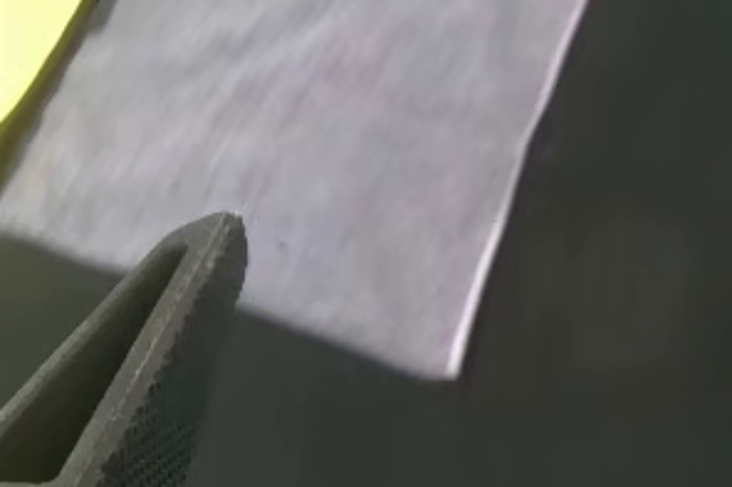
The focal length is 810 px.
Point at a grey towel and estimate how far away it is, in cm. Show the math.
Position in the image: (310, 75)
Edge pixels: (98, 28), (517, 170)
Size in pixels = sqrt((517 - 98)**2 + (170 - 28)**2) = 442 px
Actual size ~ 30.2 cm
Distance = focal length * actual size / size in pixels = 810 * 30.2 / 442 = 55.3 cm
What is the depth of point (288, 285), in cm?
46.0
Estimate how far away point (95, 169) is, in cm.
48.8
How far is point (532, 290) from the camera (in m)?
0.471
